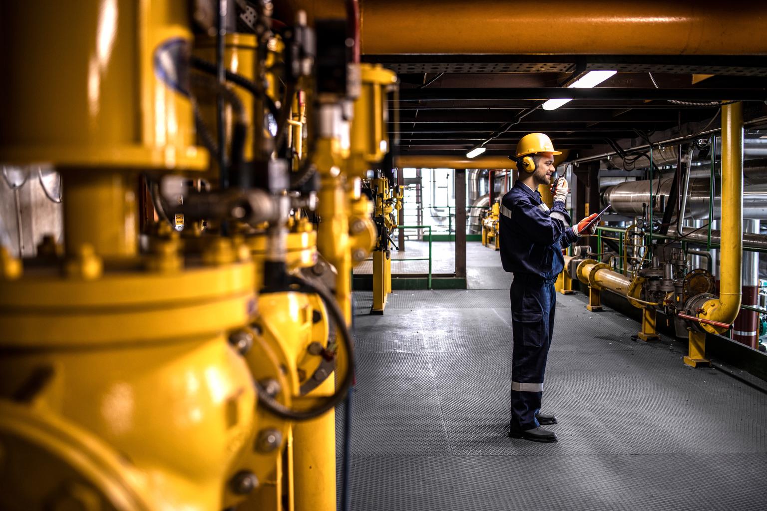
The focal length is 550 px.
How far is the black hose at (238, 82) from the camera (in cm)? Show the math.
Endpoints: (193, 56), (279, 111)
Actual size ≈ 21.2 cm
Size in pixels = √((279 - 193)² + (111 - 56)²) = 102 px
Depth = focal length · actual size / size in pixels = 550 · 21.2 / 102 = 114.3 cm
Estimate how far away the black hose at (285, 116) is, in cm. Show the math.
Endpoints: (294, 82), (275, 151)
Actual size ≈ 17.6 cm
Size in pixels = √((294 - 275)² + (151 - 82)²) = 72 px
Depth = focal length · actual size / size in pixels = 550 · 17.6 / 72 = 134.4 cm
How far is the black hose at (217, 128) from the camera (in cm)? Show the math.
Endpoints: (211, 65), (231, 185)
Actual size ≈ 21.6 cm
Size in pixels = √((231 - 211)² + (185 - 65)²) = 122 px
Depth = focal length · actual size / size in pixels = 550 · 21.6 / 122 = 97.4 cm
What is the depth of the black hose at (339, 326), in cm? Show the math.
Endpoints: (319, 285), (283, 420)
Actual size ≈ 26.0 cm
Size in pixels = √((319 - 283)² + (420 - 285)²) = 140 px
Depth = focal length · actual size / size in pixels = 550 · 26.0 / 140 = 102.1 cm
